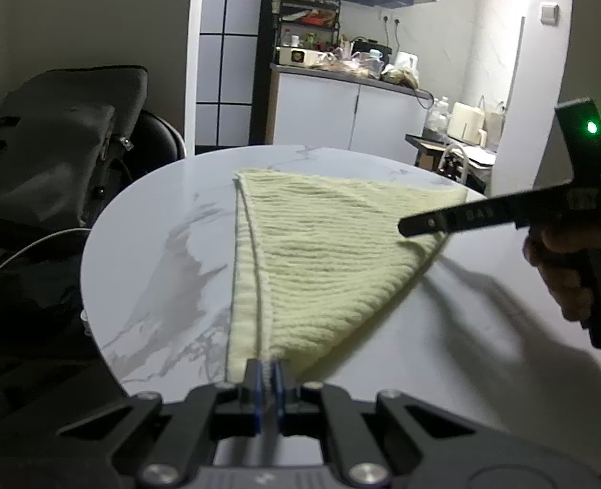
From this vantage point, how far off is the pale yellow towel @ x=316, y=264? A rough figure will do.
25 cm

Farther one, the surface at x=50, y=137 or the round marble table @ x=153, y=283?
The surface at x=50, y=137

Which is closer to where the photo was taken from, the surface at x=280, y=164 or the surface at x=524, y=396?
The surface at x=524, y=396

How far back from the lens is the surface at x=362, y=73? A rough figure will do.
198 cm

Tell me if the surface at x=103, y=183 is beyond 100 cm from the camera.
Nope

Checking: how far is the surface at x=114, y=73 from my camera right now? A rough figure will do.
63 cm

